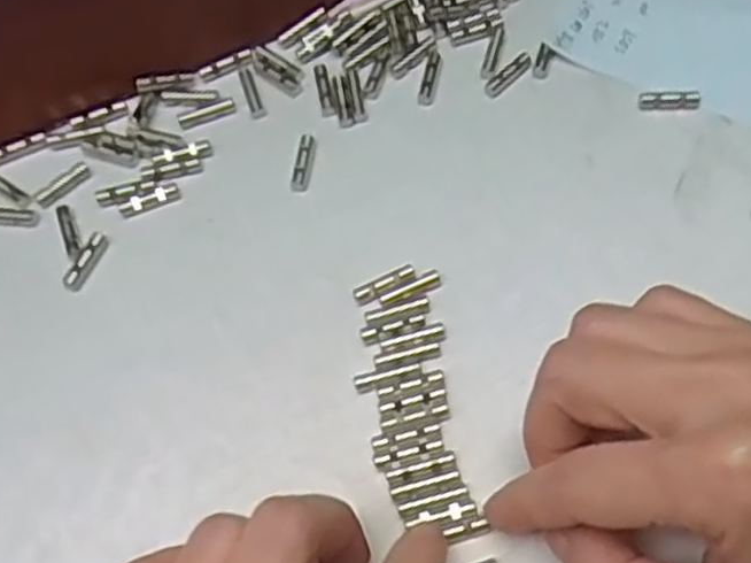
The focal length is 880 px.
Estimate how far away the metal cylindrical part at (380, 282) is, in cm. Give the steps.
Edges: (354, 299), (413, 267)
True size ≈ 2.1 cm
Apparent size = sqrt((413 - 354)^2 + (299 - 267)^2) = 67 px
Distance from the camera = focal length * true size / apparent size = 880 * 2.1 / 67 = 27.6 cm
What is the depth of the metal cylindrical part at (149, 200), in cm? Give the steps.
Edges: (118, 211), (179, 189)
True size ≈ 2.1 cm
Apparent size = sqrt((179 - 118)^2 + (211 - 189)^2) = 65 px
Distance from the camera = focal length * true size / apparent size = 880 * 2.1 / 65 = 28.4 cm
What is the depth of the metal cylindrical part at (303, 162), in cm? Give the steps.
Edges: (310, 134), (297, 192)
True size ≈ 2.0 cm
Apparent size = sqrt((310 - 297)^2 + (192 - 134)^2) = 59 px
Distance from the camera = focal length * true size / apparent size = 880 * 2.0 / 59 = 29.8 cm
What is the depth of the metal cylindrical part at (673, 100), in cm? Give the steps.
Edges: (637, 101), (701, 100)
True size ≈ 2.2 cm
Apparent size = sqrt((701 - 637)^2 + (101 - 100)^2) = 64 px
Distance from the camera = focal length * true size / apparent size = 880 * 2.2 / 64 = 30.3 cm
